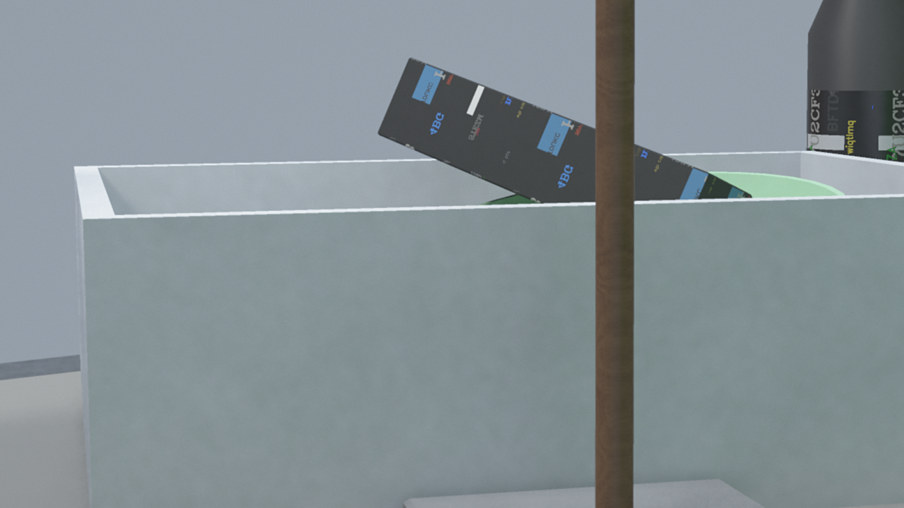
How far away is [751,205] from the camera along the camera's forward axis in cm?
67.9

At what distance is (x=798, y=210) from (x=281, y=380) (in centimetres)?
20.5

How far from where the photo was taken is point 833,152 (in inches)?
44.88

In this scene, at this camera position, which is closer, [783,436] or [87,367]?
[87,367]

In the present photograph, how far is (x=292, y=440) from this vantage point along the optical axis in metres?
0.651

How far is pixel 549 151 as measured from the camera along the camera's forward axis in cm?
83.0

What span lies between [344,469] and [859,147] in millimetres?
577

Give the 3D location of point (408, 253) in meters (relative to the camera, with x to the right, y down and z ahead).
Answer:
(-0.016, 0.000, 0.653)

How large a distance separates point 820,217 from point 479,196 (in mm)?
296

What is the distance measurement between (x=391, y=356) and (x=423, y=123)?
0.791 ft

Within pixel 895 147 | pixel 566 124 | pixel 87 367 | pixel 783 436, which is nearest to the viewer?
pixel 87 367

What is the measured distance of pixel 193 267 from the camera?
63.7cm

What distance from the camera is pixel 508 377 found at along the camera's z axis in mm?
666

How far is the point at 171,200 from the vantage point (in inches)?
36.19

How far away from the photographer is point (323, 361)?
0.650m

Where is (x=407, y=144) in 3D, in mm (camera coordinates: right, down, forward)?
(-21, -53, 877)

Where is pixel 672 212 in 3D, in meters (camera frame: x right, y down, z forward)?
(0.082, -0.015, 0.672)

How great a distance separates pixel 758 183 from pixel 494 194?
15.5 centimetres

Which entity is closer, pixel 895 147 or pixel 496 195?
pixel 496 195

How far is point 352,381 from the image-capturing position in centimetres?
65.3

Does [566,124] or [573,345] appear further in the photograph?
[566,124]

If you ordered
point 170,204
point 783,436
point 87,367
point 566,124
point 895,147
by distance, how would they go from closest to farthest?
point 87,367 < point 783,436 < point 566,124 < point 170,204 < point 895,147

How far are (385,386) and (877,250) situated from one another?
19.6 centimetres
